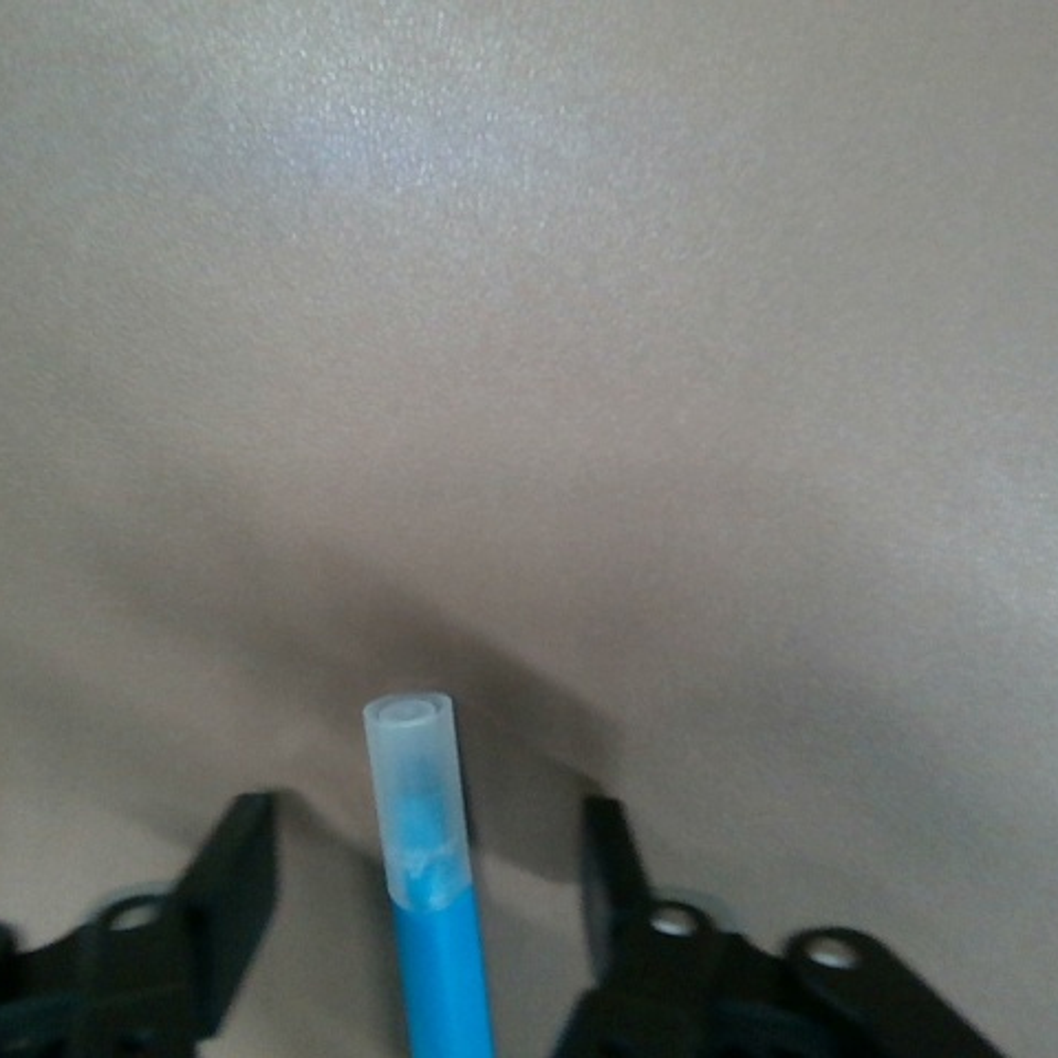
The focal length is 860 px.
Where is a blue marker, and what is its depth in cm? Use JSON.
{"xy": [433, 880], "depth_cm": 15.0}
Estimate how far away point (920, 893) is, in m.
0.155
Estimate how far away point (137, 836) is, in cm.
16.3
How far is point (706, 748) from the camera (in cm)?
15.2
